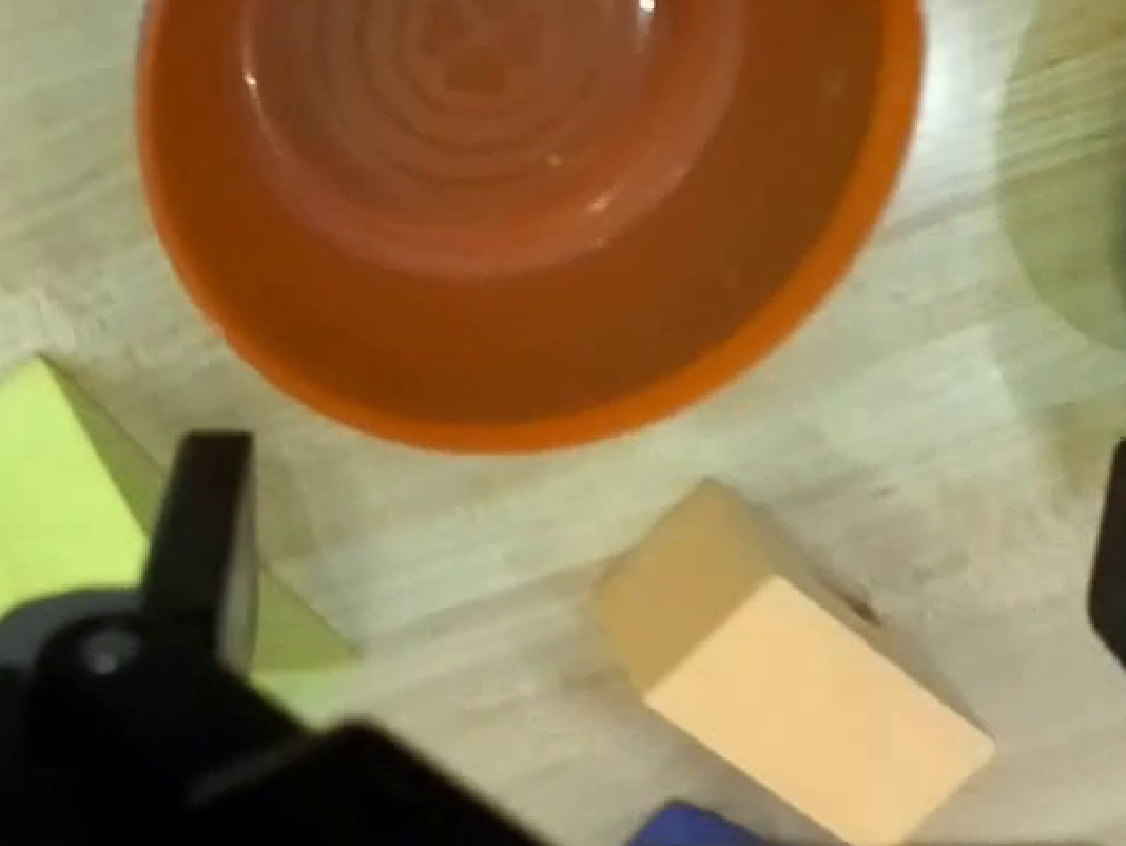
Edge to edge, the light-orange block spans 4 cm.
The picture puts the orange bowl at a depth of 28 cm.
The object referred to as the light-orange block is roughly 8 cm long.
